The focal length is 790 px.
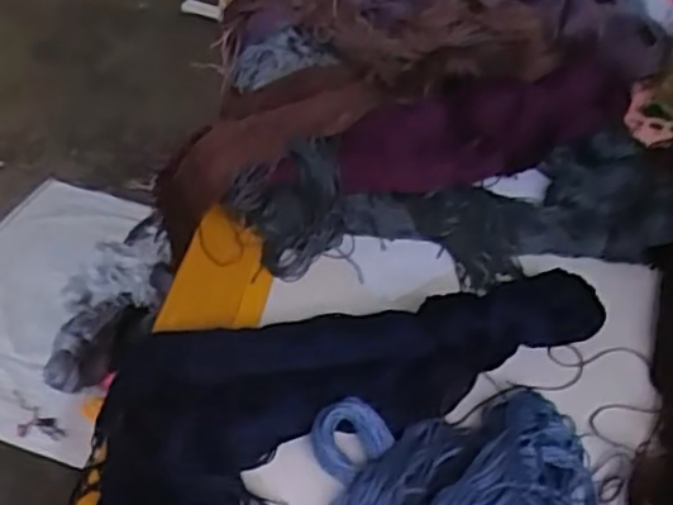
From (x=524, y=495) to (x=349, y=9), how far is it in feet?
1.419

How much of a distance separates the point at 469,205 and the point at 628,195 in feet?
0.380

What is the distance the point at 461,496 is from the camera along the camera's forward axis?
1.246 ft

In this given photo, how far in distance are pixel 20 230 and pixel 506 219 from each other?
122.8 centimetres

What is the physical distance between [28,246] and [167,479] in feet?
4.041

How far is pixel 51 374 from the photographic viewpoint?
1.164 m

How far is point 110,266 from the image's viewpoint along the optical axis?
1.286 m

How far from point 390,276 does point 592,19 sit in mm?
317

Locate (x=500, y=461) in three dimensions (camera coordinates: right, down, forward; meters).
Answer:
(0.080, 0.102, 0.399)

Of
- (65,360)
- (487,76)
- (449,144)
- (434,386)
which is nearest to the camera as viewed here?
(434,386)

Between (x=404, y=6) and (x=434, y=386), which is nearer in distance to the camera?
(x=434, y=386)

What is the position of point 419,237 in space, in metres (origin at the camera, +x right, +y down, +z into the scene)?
(0.057, -0.011, 0.548)

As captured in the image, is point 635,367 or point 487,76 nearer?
point 635,367

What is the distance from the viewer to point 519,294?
0.479m

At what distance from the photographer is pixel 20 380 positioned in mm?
1253

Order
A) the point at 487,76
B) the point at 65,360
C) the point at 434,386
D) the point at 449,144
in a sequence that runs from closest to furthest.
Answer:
1. the point at 434,386
2. the point at 449,144
3. the point at 487,76
4. the point at 65,360

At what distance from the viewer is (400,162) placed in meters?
0.557

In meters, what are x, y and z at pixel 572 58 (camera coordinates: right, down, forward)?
(0.189, -0.155, 0.634)

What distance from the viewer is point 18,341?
1316 mm

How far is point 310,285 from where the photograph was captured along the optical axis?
51.6cm

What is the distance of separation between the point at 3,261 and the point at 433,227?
3.759 ft

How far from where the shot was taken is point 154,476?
1.271ft

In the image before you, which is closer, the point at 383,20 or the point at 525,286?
the point at 525,286
